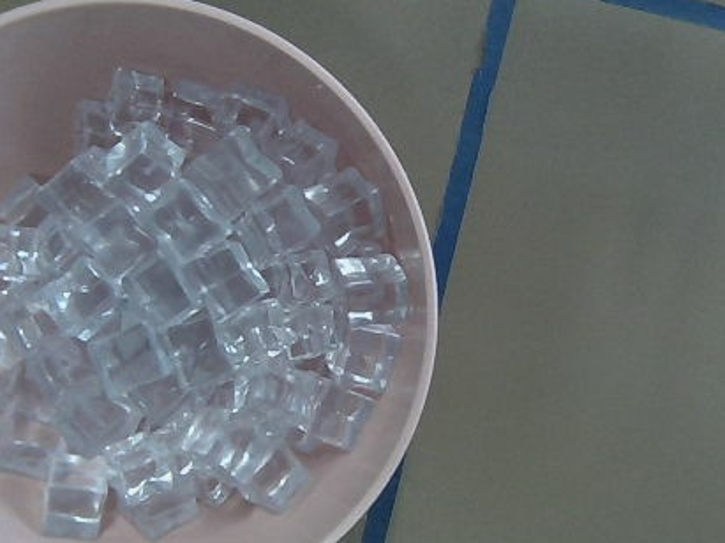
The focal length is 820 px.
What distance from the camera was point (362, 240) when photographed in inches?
12.02

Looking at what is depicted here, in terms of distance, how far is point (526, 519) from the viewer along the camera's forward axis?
0.35m

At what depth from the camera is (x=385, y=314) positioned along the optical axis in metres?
0.30

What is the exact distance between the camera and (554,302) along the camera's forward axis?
0.35m

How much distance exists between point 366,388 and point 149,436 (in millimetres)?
83

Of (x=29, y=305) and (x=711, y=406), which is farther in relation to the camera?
(x=711, y=406)

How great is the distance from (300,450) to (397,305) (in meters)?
0.07

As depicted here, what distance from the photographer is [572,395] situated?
34.9 centimetres

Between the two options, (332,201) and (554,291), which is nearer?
(332,201)

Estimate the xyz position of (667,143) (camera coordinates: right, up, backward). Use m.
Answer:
(0.131, 0.055, -0.347)

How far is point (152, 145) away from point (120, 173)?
1.6 cm

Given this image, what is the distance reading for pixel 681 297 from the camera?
34.6cm

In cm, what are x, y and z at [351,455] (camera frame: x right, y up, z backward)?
(-0.4, -6.9, -30.1)

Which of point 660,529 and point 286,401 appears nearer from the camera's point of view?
point 286,401

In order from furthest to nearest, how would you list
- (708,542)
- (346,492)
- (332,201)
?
(708,542) → (332,201) → (346,492)

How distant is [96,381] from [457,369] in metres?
0.15

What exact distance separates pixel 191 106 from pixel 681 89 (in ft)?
0.67

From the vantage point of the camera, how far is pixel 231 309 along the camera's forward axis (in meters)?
0.30

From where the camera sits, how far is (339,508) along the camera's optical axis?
0.27 meters

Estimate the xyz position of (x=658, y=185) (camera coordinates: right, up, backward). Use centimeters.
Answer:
(12.8, 3.7, -34.7)

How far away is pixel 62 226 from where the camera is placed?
31.1cm

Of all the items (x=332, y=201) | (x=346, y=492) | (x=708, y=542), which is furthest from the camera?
(x=708, y=542)

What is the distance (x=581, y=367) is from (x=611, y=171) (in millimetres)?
86
